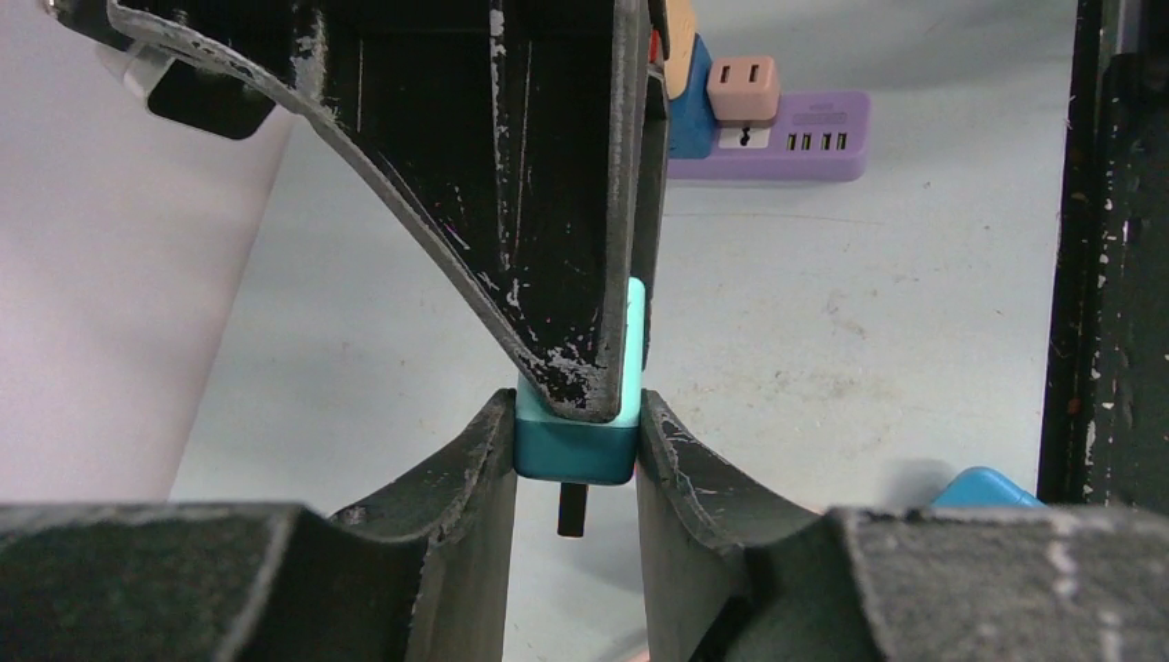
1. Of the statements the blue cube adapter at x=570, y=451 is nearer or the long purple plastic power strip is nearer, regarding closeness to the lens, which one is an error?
The long purple plastic power strip is nearer
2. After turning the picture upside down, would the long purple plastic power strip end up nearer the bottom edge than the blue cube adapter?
Yes
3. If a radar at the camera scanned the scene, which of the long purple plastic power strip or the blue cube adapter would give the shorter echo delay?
The blue cube adapter
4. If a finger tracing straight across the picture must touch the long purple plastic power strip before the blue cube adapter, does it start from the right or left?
Right
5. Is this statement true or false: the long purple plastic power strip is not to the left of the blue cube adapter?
True
